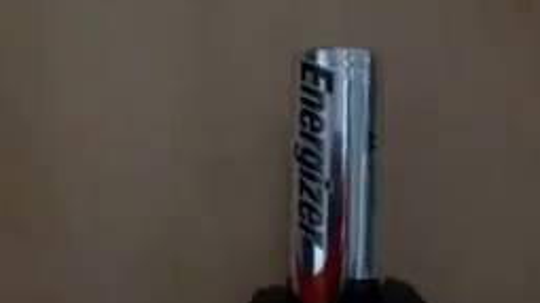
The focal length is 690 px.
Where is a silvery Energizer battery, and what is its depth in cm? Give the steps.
Pixel: (337, 70)
Opposite edges: (293, 182), (373, 182)
Size in pixels = 373 - 293 = 80 px
Physical size ≈ 1.1 cm
Distance = focal length × physical size / size in pixels = 690 × 1.1 / 80 = 9.5 cm
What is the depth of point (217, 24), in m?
0.119
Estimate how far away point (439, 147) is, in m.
0.118
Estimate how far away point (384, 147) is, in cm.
11.7
